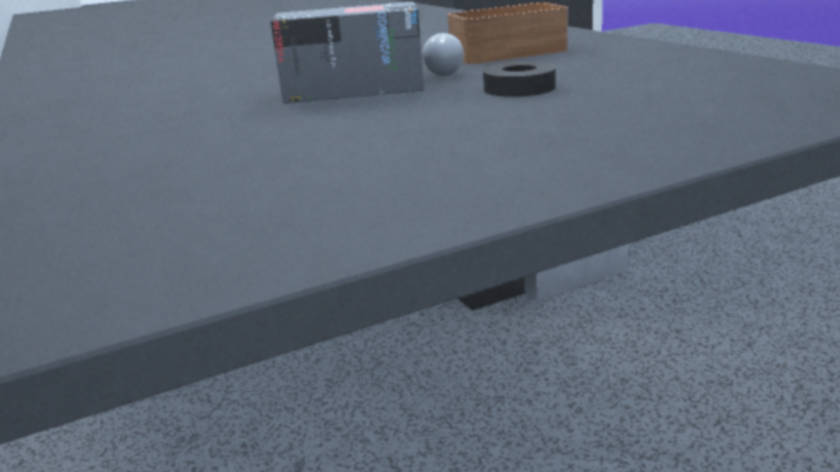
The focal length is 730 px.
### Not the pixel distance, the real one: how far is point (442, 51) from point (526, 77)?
12 cm

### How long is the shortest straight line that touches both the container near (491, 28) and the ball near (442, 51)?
4 cm

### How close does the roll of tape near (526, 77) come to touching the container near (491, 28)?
10 cm

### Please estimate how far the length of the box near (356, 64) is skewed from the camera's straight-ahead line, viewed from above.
87 deg

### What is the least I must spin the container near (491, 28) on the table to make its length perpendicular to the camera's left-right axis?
74 deg

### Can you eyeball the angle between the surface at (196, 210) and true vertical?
90 deg

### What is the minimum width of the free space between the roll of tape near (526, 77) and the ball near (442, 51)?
5 cm

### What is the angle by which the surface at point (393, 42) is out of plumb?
0 deg

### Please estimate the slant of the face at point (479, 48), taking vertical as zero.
0 deg

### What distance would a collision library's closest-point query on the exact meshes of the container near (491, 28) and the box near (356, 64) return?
8 cm

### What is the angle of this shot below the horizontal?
24 deg

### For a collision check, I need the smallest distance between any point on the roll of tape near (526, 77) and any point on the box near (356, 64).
6 cm

